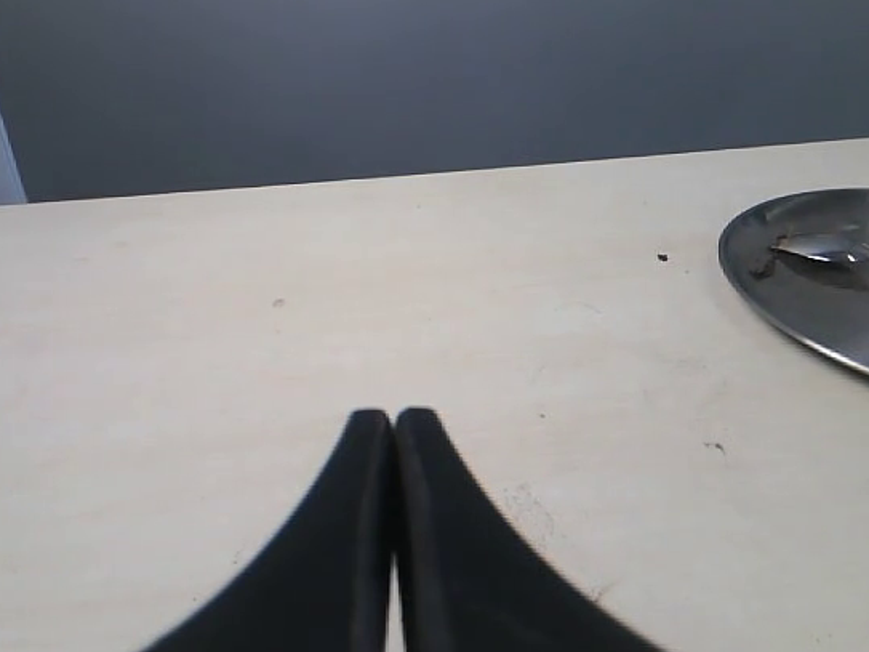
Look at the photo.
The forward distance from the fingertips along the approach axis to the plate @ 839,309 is 0.28 m.
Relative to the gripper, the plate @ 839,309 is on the right.
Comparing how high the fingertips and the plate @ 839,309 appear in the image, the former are lower.
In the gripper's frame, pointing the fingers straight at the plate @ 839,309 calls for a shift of 0.23 m to the right and 0.10 m down.
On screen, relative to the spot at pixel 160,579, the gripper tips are higher.
